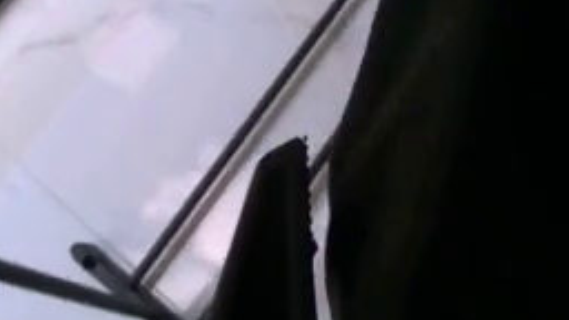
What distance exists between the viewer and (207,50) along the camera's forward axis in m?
1.307

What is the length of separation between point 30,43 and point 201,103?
39.7 centimetres

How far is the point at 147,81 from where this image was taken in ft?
4.329

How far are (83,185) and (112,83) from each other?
19.9cm

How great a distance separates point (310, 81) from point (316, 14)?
0.127 meters

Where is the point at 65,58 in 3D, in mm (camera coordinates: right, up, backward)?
(-423, 193, -1378)

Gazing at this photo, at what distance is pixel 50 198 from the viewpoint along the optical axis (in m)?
1.294

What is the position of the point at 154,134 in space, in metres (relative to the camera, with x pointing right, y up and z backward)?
(-0.235, 0.045, -1.283)

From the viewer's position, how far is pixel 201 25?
1327mm

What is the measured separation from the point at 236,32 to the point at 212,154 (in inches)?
9.05

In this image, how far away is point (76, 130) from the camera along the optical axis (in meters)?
1.323

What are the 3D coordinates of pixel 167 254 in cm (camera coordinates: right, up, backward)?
(-20.0, -15.9, -121.0)

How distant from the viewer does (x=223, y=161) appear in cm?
123.5

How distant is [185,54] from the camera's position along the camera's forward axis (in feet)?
4.318

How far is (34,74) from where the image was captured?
1.383 metres

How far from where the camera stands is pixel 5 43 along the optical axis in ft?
4.672
